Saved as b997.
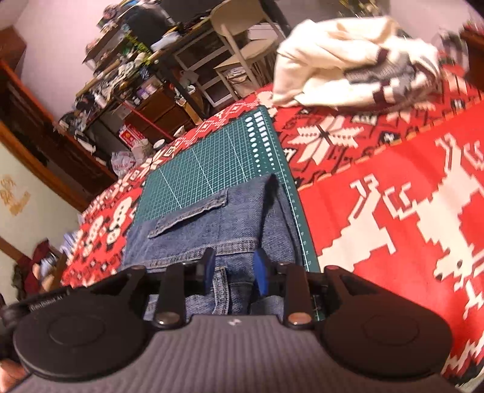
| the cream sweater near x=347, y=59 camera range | 21.9 centimetres |
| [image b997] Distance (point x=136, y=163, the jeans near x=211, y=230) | 220.8 centimetres |
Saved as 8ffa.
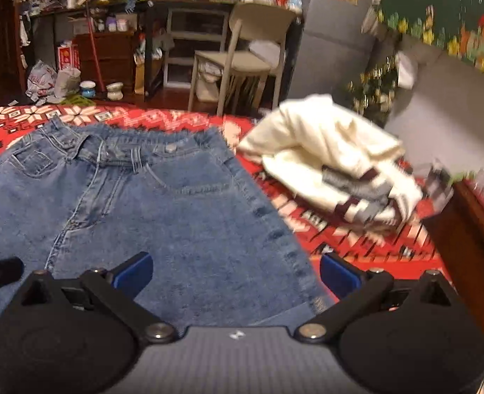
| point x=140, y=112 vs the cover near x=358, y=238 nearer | The cover near x=358, y=238 |
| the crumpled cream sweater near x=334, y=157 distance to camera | 31.6 centimetres |
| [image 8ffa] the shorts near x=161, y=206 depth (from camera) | 27.5 centimetres |
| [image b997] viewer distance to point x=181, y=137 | 52.1 centimetres |
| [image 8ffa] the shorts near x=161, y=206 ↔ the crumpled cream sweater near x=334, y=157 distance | 21.7 centimetres |
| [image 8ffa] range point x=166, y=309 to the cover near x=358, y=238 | 23.9 centimetres |
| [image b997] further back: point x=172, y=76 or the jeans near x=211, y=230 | Point x=172, y=76 |
